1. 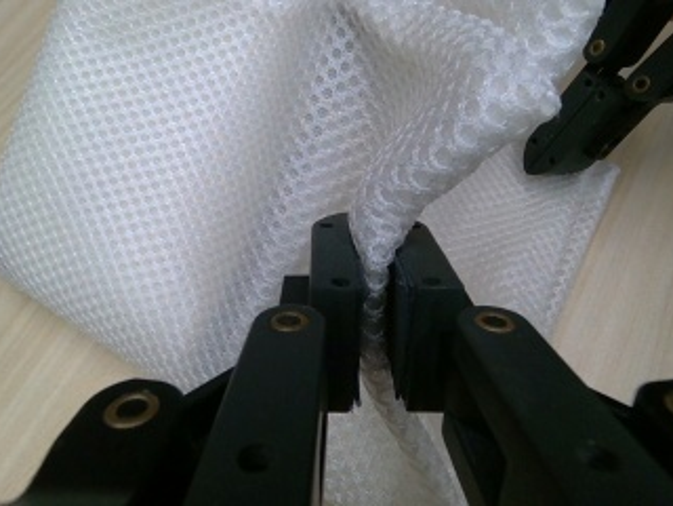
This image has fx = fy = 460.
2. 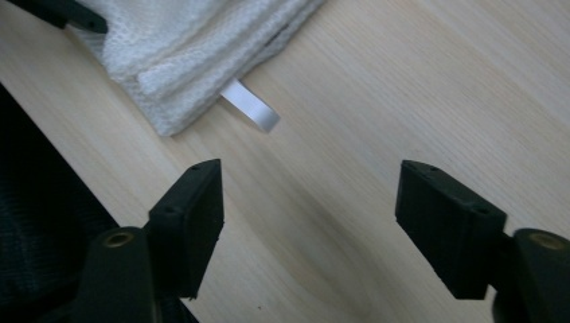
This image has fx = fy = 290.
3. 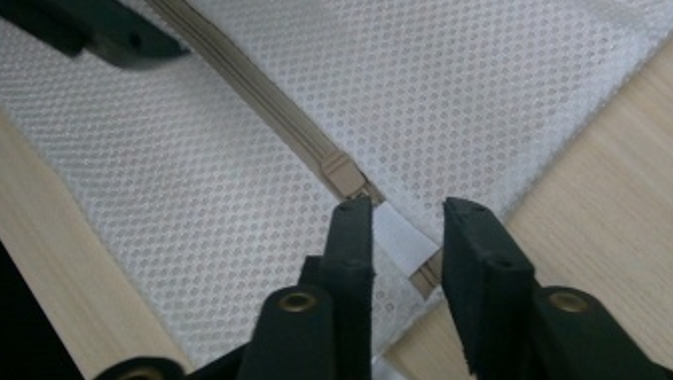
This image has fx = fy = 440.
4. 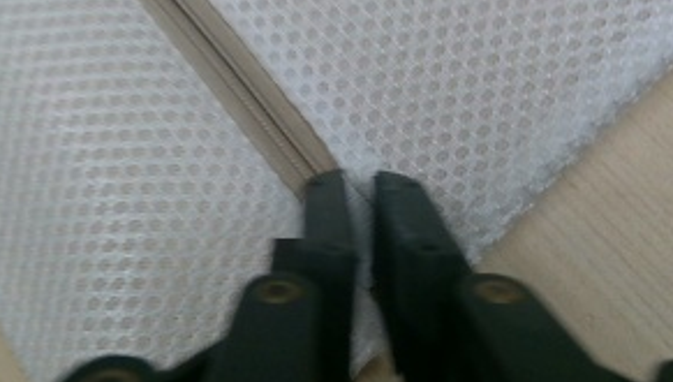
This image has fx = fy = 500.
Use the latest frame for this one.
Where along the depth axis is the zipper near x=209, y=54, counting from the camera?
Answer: 0.103 m
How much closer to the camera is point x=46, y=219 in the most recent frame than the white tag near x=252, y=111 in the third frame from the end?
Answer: 0.044 m
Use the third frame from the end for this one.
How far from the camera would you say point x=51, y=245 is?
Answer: 0.154 m
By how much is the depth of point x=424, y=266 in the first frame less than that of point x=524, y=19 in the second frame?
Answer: 0.059 m
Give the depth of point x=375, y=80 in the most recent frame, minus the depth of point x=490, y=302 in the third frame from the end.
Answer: -0.030 m
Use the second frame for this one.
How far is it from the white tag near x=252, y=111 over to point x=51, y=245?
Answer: 0.129 m
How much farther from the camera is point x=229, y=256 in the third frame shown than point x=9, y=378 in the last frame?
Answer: 0.042 m
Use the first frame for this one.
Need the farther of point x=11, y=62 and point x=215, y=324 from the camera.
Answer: Point x=11, y=62
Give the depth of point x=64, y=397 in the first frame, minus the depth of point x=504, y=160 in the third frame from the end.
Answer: 0.026 m
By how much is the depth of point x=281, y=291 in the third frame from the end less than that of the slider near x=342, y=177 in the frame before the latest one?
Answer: 0.021 m
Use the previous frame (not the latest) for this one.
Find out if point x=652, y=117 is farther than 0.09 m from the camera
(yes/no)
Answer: Yes
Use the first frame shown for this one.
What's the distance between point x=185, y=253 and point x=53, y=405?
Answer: 0.075 m
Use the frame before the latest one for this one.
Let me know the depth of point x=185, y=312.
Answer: 0.155 m
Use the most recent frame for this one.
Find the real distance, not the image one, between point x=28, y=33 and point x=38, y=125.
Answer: 0.021 m
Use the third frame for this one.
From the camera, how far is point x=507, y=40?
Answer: 0.161 m
